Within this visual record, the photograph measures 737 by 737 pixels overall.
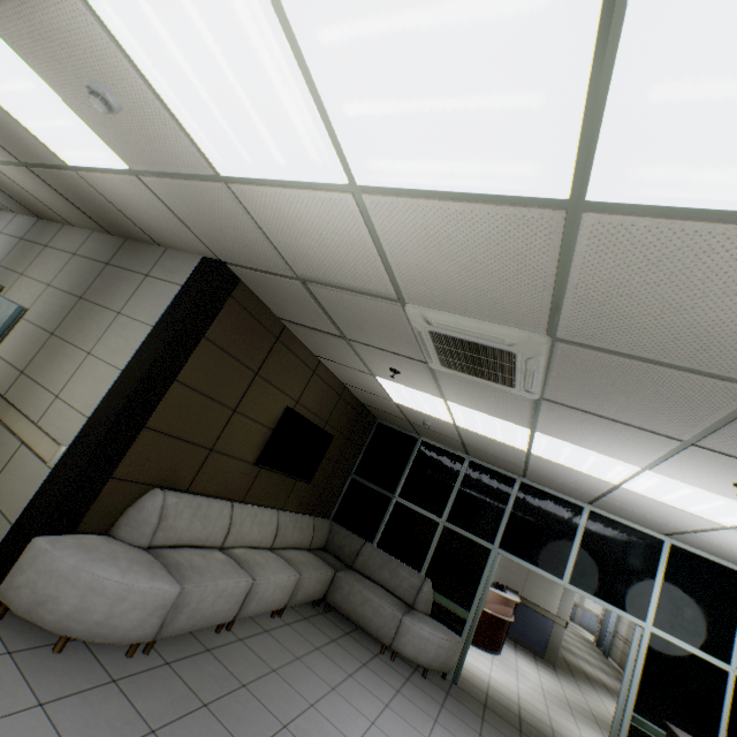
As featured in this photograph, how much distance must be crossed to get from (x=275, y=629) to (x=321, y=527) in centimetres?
218

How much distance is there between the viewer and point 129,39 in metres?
1.62

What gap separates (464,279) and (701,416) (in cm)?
168

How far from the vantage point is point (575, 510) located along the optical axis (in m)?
6.03

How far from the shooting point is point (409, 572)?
20.6ft

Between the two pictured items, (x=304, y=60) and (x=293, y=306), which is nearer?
(x=304, y=60)

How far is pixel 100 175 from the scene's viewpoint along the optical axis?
307 centimetres

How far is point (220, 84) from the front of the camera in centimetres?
162

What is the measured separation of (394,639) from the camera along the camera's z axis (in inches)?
209

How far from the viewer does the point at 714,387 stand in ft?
6.35

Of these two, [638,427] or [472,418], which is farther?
[472,418]

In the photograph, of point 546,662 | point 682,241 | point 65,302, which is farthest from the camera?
point 546,662

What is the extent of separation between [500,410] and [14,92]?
459 cm

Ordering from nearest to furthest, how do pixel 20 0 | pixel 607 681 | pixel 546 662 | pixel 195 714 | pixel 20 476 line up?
1. pixel 20 0
2. pixel 195 714
3. pixel 20 476
4. pixel 546 662
5. pixel 607 681

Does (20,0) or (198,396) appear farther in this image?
(198,396)

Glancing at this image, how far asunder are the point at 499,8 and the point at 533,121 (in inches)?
12.5

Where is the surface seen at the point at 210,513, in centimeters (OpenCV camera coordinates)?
(-179, 164, 417)

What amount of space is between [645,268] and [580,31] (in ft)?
2.98

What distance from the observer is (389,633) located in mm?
5363

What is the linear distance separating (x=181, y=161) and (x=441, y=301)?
6.13ft

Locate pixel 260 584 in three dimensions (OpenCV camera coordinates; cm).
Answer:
(-122, 246, 419)

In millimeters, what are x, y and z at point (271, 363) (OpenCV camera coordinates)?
(-1213, -65, 4594)

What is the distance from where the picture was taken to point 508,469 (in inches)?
249
